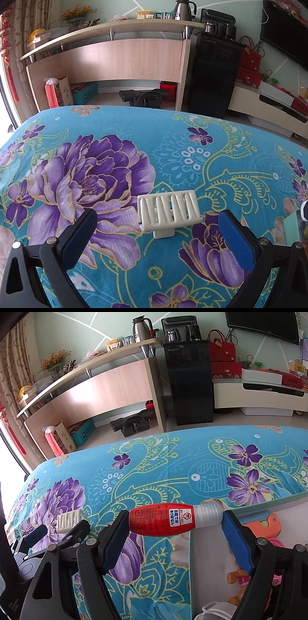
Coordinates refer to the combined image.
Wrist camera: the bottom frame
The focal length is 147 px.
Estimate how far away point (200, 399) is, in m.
1.046
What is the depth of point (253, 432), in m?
0.288
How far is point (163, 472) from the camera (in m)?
0.254
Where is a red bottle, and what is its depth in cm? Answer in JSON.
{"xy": [166, 521], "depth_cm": 10.6}
